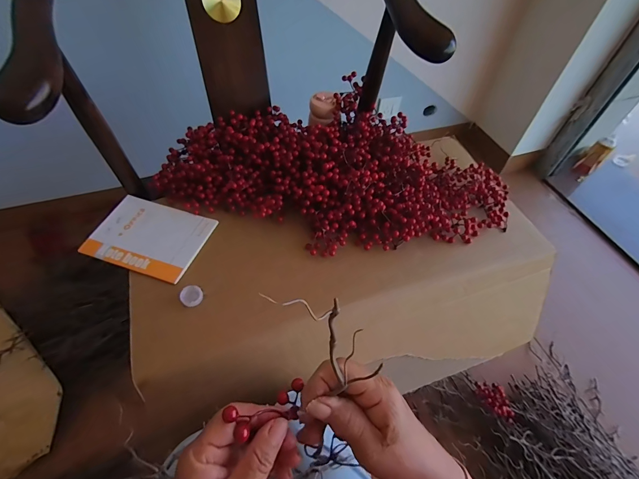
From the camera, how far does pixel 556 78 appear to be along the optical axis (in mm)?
1022

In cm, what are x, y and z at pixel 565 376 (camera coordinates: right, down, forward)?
(64.8, 36.0, 84.7)

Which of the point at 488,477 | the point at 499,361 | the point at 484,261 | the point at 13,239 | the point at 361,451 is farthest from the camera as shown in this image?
the point at 13,239

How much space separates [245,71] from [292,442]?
0.613m

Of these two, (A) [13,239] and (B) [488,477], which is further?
(A) [13,239]

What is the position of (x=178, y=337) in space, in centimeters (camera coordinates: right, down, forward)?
(-20.5, 14.2, 46.7)

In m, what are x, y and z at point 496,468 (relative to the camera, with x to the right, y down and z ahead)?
(0.376, 0.487, 0.685)

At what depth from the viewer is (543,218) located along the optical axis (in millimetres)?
1208

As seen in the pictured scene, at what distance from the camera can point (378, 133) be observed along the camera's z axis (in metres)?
0.634

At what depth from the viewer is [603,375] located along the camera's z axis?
107.2 cm

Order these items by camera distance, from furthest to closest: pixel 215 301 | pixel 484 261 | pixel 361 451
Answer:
pixel 484 261 → pixel 215 301 → pixel 361 451

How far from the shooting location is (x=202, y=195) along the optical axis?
0.602 meters

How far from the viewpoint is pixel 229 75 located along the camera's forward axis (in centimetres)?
60.6

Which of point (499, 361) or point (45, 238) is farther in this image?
point (45, 238)

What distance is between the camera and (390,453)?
0.231 m

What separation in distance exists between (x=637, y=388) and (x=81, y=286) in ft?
5.541

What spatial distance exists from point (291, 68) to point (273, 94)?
98 millimetres

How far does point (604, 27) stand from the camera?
0.891m

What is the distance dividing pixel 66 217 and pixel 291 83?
0.893 m

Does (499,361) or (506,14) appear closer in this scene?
(499,361)

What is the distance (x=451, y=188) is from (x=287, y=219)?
0.332m

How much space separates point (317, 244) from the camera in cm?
56.6

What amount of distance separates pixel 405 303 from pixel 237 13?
1.955ft
